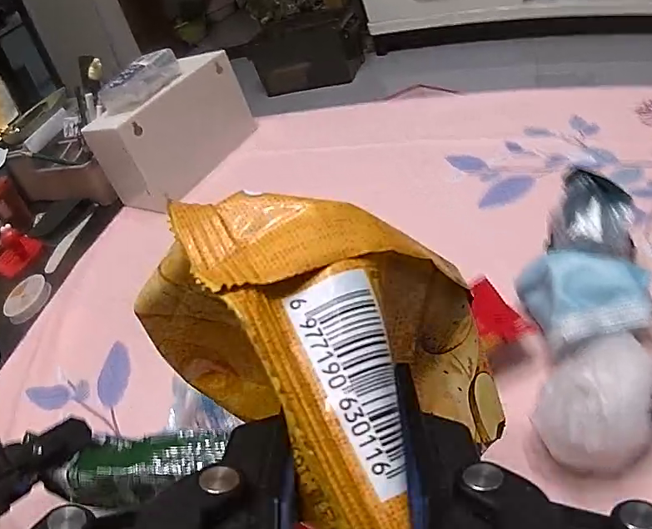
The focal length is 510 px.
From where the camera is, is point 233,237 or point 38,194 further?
point 38,194

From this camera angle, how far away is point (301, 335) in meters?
0.10

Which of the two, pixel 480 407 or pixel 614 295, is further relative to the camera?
pixel 614 295

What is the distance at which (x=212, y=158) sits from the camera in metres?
0.60

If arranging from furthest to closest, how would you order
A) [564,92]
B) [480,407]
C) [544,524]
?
[564,92]
[480,407]
[544,524]

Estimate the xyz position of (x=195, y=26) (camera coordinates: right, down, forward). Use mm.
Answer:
(-874, -1550, 3027)

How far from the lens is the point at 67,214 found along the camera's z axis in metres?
0.63

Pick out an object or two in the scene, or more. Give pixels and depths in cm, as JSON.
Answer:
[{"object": "blue mask", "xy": [586, 294], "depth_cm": 25.5}, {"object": "white balled bag", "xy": [599, 402], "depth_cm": 19.4}, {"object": "yellow snack wrapper", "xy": [311, 328], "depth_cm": 10.3}]

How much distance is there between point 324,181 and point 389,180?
6.8 cm

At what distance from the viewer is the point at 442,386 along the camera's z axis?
132 millimetres

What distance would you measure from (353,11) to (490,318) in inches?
70.94

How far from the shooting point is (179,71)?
1.823 ft

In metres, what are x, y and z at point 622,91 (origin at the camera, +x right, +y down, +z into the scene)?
(0.321, -0.188, 0.468)

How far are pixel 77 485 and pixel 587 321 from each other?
0.949 feet

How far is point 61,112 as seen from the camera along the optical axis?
0.69 metres

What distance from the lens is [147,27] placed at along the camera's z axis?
271.9cm

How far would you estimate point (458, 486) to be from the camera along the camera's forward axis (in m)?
0.08

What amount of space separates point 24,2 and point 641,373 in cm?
366.0
